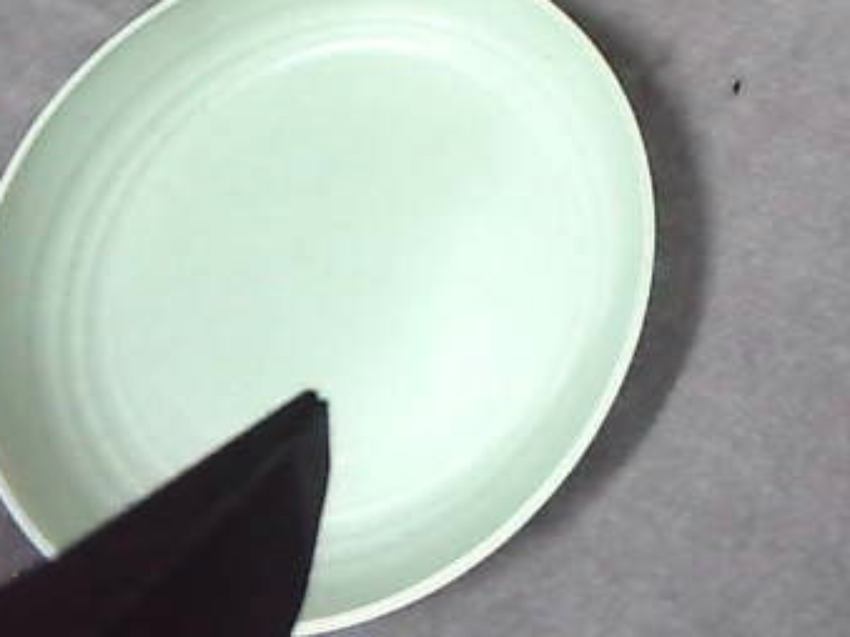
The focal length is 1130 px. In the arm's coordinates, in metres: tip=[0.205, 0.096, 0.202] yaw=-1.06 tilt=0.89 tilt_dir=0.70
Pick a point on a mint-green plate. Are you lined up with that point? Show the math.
Mint-green plate: pixel (309, 254)
Spot straight below the gripper: (758, 615)
Error right in the image ≈ -0.126 m
Error up in the image ≈ 0.100 m
Image right, in the arm's axes = (cos(yaw), sin(yaw)) = (cos(-1.06), sin(-1.06)) = (0.489, -0.872)
Image up, in the arm's axes = (-sin(yaw), cos(yaw)) = (0.872, 0.489)
Move = error right × image right + error up × image up = -0.126 × (0.489, -0.872) + 0.100 × (0.872, 0.489) = (0.026, 0.159) m
Target = tip + move = (0.205, 0.096) + (0.026, 0.159) = (0.231, 0.255) m
Length of the move = √(0.026² + 0.159²) = 0.161 m
Lined up (within 0.02 m)? 0.161 ≥ 0.02, so no
